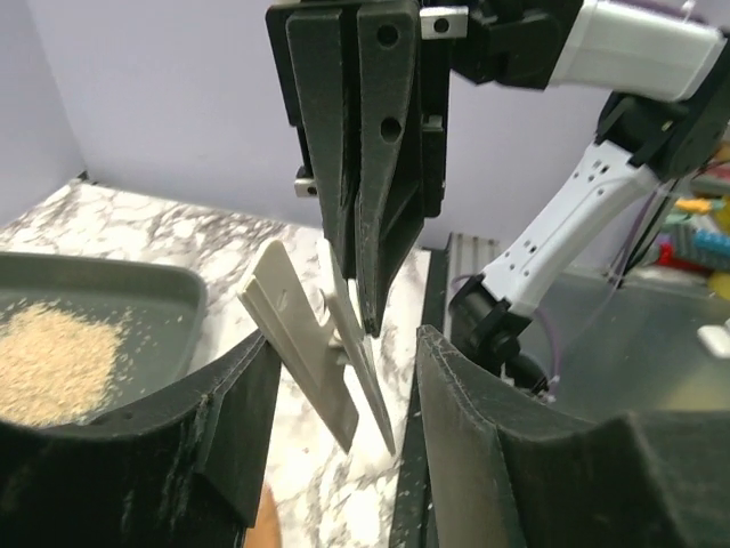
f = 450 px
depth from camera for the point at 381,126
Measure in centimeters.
Close to 17.3 cm.

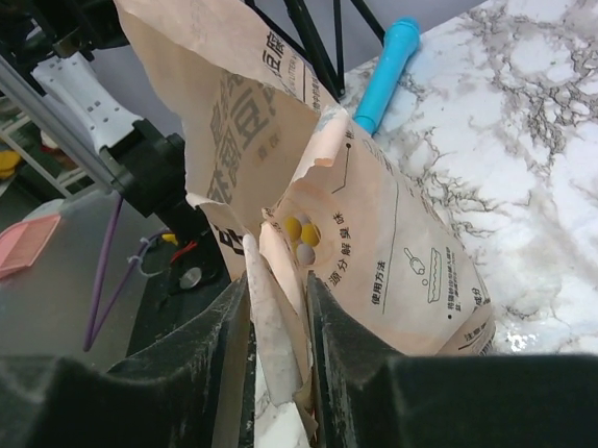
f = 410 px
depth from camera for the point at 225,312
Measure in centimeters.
Close to 10.9 cm.

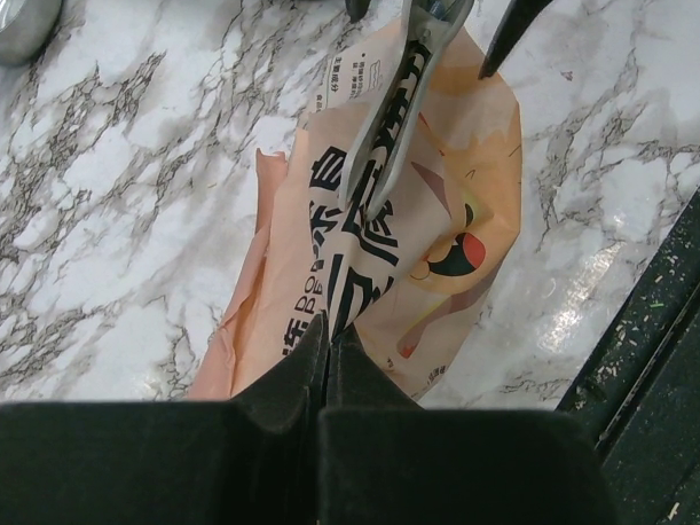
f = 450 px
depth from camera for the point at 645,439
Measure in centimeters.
Close to 25.9 cm.

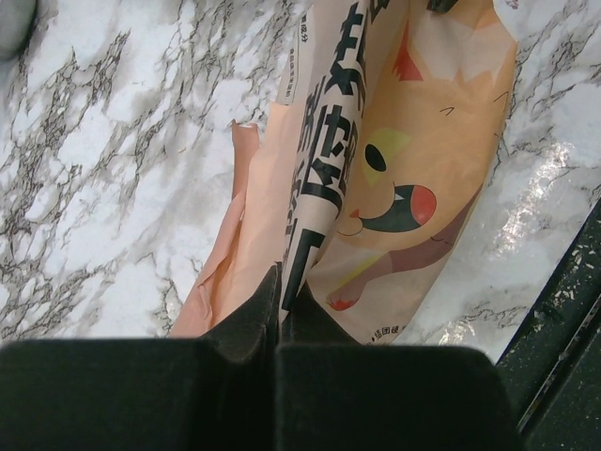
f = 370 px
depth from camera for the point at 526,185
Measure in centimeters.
Close to 23.8 cm.

